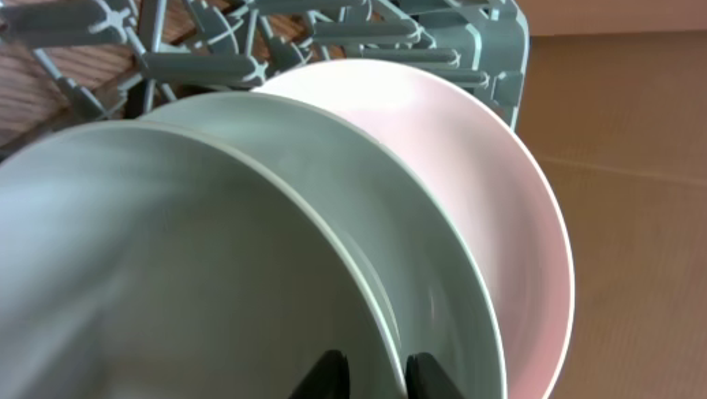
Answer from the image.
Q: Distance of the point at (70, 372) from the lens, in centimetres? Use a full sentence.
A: Seen from the camera, the point at (70, 372) lies at a depth of 12.8 centimetres.
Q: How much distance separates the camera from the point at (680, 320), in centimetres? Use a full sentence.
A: Along the camera's viewing axis, the point at (680, 320) is 51.8 centimetres out.
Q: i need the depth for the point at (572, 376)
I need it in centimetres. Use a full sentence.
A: In camera coordinates, the point at (572, 376) has a depth of 58.4 centimetres.
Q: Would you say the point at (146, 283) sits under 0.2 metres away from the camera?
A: yep
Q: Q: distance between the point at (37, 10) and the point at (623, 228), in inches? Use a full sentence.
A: The point at (623, 228) lies at a distance from the point at (37, 10) of about 24.6 inches.
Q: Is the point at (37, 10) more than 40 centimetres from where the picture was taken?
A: nope
